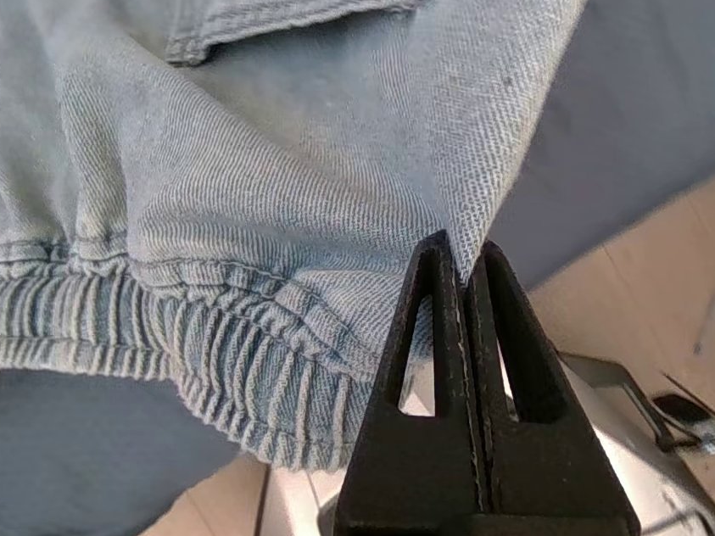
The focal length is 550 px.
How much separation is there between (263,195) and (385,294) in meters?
0.05

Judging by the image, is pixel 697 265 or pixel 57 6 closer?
pixel 57 6

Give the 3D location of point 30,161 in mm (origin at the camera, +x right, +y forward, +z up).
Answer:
(-148, 264, 49)

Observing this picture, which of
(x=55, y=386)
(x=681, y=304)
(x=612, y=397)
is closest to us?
(x=55, y=386)

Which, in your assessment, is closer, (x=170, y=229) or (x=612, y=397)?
(x=170, y=229)

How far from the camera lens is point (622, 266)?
98.9 cm

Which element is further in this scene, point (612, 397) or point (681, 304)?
point (681, 304)

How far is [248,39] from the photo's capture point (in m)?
0.24

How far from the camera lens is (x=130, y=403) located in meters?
0.31

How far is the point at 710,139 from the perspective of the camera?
38.2cm

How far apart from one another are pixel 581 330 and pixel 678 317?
0.20 m

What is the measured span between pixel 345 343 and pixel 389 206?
0.131 ft

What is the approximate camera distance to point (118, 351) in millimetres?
223

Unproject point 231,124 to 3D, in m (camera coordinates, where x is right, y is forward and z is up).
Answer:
(-0.042, 0.190, 0.049)

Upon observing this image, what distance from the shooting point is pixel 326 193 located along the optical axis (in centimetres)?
16.4

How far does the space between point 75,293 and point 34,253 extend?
35mm

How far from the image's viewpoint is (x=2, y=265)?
0.25m

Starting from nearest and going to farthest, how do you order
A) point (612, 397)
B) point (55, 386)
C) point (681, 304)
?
1. point (55, 386)
2. point (612, 397)
3. point (681, 304)

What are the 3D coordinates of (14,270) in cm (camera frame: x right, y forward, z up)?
(-14.7, 25.1, -0.1)

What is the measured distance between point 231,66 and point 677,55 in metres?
0.31

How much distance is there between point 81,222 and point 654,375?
3.297 feet

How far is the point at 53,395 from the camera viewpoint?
0.31 meters

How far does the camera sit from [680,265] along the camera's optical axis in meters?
1.00
